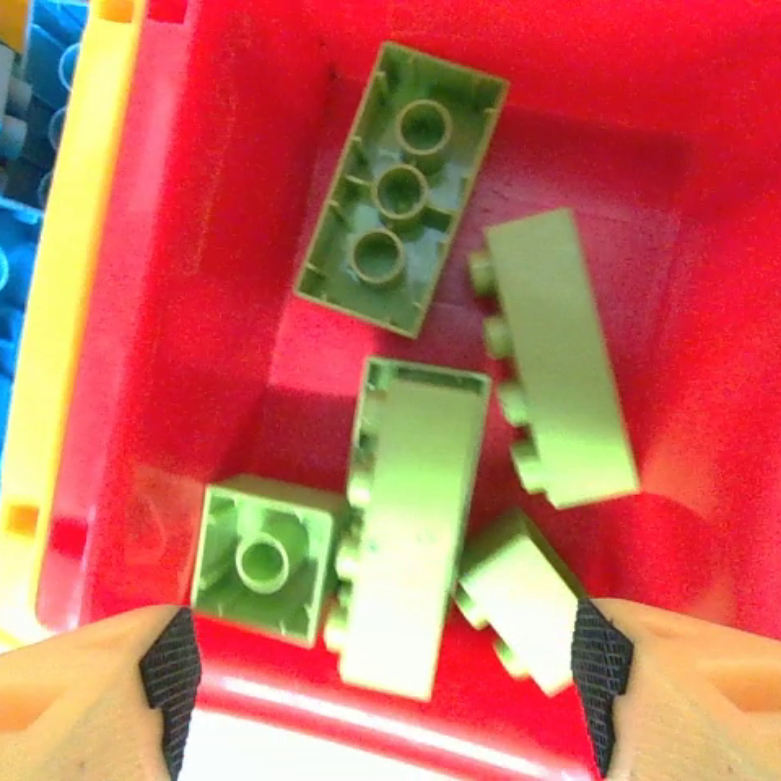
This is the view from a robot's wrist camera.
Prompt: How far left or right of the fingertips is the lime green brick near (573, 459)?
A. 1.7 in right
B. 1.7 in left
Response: A

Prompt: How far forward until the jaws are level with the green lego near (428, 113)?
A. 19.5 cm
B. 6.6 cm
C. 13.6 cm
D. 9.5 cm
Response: D

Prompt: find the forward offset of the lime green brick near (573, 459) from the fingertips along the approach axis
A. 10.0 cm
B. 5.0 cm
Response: B

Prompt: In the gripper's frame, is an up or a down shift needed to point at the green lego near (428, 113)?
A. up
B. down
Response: A

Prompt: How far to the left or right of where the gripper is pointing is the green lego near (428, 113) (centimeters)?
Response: 1.2 cm right.

